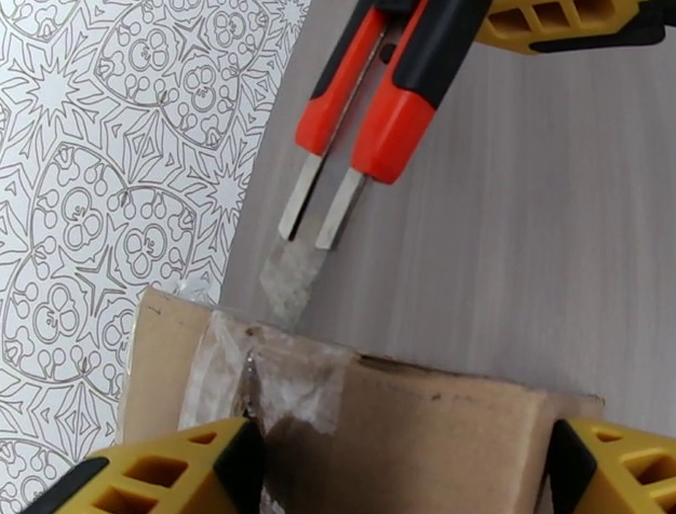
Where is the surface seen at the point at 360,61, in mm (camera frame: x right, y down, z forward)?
(4, -45, 99)

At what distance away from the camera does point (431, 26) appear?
3.32 inches

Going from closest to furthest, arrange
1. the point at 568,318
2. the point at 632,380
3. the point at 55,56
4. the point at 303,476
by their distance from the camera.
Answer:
1. the point at 303,476
2. the point at 632,380
3. the point at 568,318
4. the point at 55,56

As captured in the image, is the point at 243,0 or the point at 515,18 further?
the point at 243,0

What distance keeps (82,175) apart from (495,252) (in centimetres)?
32.0

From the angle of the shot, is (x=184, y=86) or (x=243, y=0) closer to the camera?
(x=184, y=86)

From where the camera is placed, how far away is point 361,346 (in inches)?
11.35

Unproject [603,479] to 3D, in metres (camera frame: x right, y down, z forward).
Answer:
(0.044, 0.040, 0.061)

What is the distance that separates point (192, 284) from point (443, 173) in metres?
0.25

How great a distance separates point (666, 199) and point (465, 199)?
0.12m

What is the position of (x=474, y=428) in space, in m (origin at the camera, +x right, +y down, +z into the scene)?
(0.024, 0.031, 0.075)

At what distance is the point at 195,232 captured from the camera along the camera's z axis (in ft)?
1.36

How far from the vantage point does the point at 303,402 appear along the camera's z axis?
0.316 feet

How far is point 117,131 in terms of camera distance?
0.35 metres

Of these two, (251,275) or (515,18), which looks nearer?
(515,18)

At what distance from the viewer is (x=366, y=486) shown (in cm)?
8.3

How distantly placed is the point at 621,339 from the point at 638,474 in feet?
0.49

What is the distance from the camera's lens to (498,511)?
0.222 feet

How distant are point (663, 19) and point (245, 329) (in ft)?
0.42

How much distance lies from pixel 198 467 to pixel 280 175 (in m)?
0.35

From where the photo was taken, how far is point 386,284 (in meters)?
0.29

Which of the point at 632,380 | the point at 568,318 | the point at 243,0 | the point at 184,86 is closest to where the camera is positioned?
the point at 632,380

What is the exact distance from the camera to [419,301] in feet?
0.89
